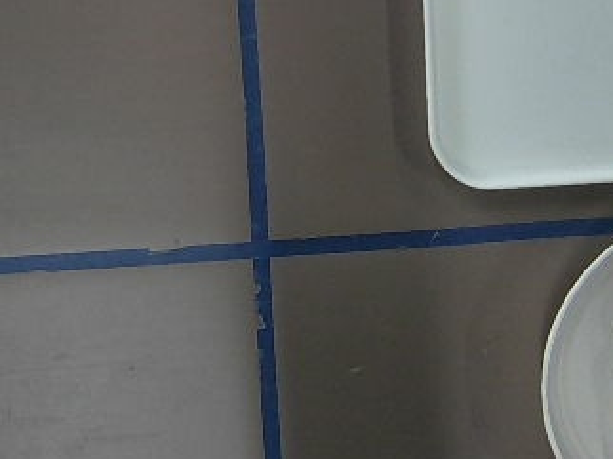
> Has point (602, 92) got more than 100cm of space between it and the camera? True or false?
False.
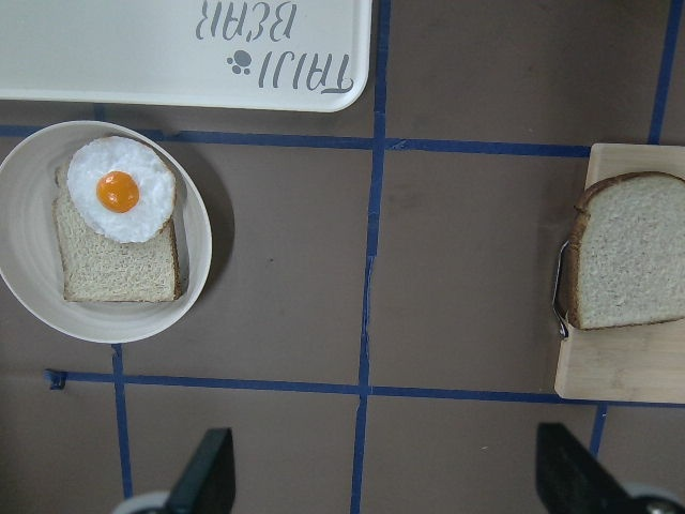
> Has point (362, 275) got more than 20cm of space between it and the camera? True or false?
True.
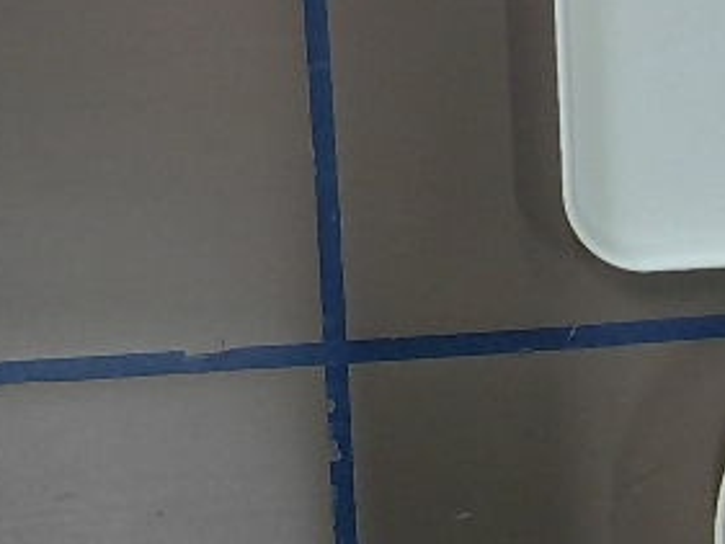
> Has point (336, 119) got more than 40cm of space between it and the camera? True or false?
True.
